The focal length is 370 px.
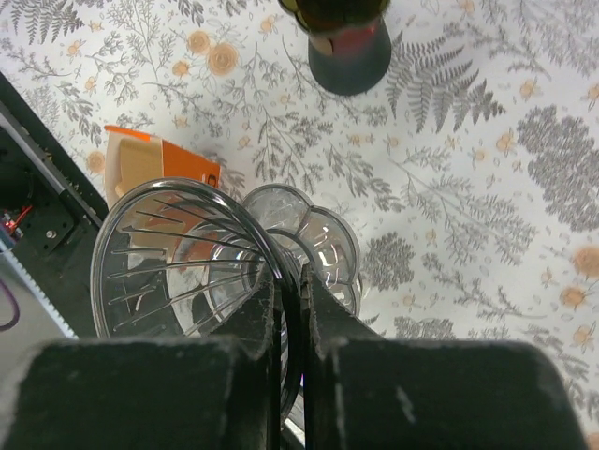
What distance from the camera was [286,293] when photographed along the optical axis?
0.110 m

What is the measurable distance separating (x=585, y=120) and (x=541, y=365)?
1.430ft

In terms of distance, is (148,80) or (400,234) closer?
(400,234)

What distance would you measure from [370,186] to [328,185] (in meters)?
0.046

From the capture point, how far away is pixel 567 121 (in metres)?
0.363

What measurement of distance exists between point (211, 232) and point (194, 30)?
0.385 m

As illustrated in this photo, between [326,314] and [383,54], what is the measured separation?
0.356m

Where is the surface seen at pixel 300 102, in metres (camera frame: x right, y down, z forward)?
(0.003, -0.142, 0.422)

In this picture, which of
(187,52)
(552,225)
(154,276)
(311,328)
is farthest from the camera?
(187,52)

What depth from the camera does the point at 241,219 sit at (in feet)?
0.414

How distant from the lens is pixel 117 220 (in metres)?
0.152

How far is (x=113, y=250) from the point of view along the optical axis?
0.521 ft

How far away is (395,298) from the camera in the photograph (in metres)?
0.392

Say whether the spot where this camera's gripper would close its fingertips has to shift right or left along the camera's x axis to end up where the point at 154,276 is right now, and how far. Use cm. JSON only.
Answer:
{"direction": "left", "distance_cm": 6.6}

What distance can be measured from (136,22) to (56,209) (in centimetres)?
26.5

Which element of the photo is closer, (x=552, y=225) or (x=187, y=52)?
(x=552, y=225)

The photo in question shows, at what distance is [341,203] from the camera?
16.06 inches

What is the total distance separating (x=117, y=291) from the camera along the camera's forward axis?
165 millimetres

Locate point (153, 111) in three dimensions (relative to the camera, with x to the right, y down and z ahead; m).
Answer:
(-0.184, -0.146, 0.462)

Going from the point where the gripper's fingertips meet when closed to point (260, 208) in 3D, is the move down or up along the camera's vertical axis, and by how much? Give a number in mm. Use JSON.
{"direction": "up", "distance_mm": 27}

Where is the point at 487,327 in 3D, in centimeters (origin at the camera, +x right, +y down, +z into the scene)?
(19.3, 10.3, 37.2)

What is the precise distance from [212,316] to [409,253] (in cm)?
26.4

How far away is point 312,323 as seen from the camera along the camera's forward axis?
85mm

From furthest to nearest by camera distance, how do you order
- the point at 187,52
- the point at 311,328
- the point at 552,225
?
1. the point at 187,52
2. the point at 552,225
3. the point at 311,328

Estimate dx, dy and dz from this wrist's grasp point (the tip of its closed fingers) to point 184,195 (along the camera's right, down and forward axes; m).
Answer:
(-0.043, -0.030, -0.004)

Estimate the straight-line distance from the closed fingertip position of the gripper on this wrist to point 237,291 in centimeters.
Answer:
4.5

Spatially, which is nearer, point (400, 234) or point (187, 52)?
point (400, 234)
